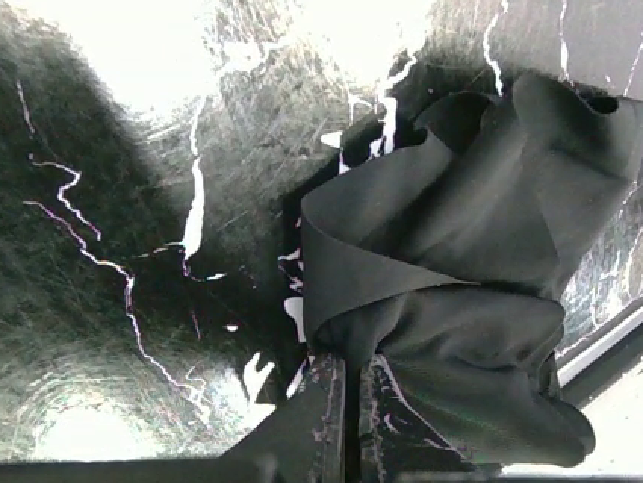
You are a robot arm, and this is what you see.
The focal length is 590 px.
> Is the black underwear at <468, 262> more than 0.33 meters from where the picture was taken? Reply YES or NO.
NO
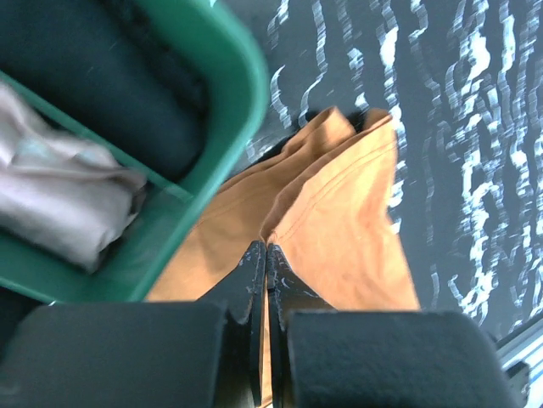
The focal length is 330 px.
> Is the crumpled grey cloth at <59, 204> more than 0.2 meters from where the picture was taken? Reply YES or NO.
NO
